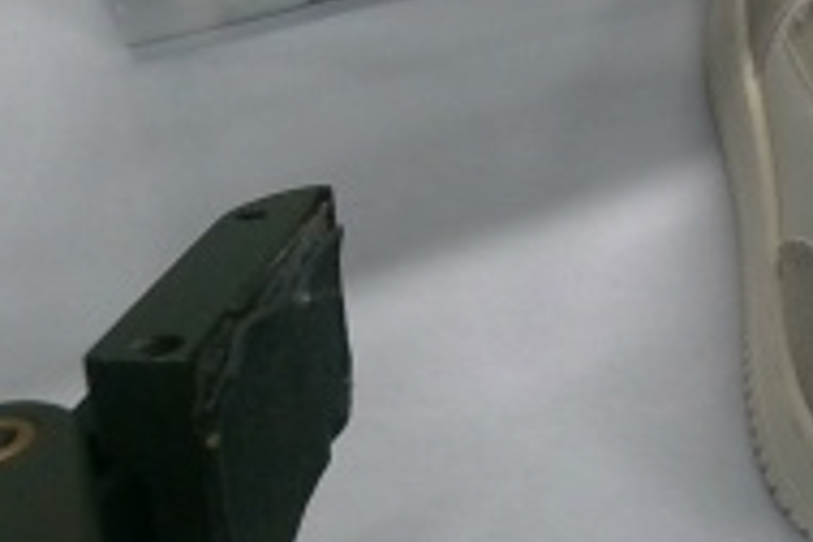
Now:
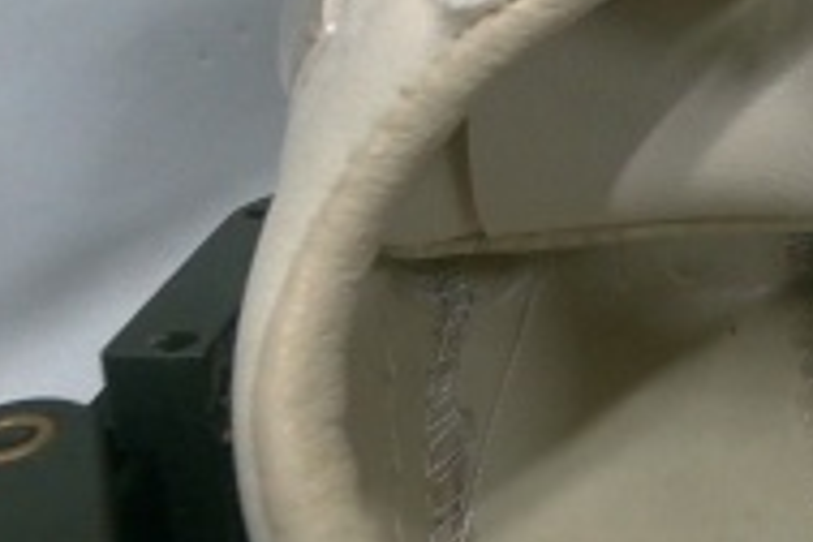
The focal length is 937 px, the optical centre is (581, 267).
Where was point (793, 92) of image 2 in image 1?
out of view
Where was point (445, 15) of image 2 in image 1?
out of view
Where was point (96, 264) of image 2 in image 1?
[554, 200]
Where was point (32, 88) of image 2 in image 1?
[513, 95]
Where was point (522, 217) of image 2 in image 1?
out of view
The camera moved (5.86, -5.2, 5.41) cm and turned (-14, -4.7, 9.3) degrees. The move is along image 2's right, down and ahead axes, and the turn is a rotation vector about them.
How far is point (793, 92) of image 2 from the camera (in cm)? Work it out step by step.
In image 1: out of view, so can't triangulate
Estimated depth ≈ 6.4 cm
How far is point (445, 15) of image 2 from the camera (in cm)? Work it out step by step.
In image 1: out of view, so can't triangulate
Estimated depth ≈ 5.3 cm
